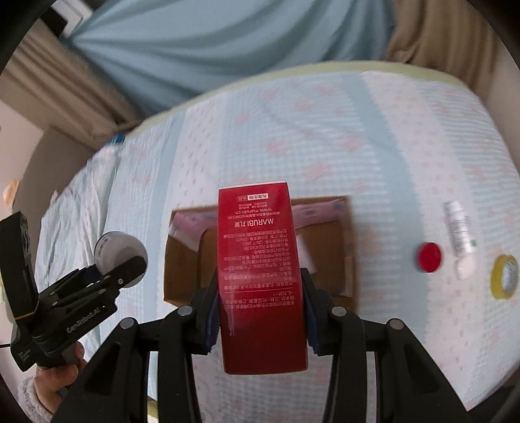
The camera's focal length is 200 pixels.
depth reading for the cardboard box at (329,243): 33.0 cm
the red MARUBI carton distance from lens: 8.3 cm
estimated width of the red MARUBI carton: 3.9 cm
